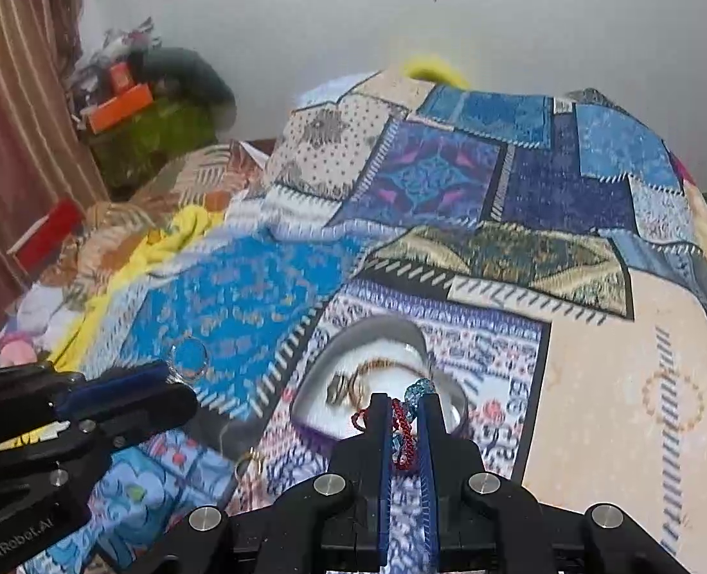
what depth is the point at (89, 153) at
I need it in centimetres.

149.0

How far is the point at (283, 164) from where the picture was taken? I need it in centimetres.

66.1

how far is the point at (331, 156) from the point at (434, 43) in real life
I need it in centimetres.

94.6

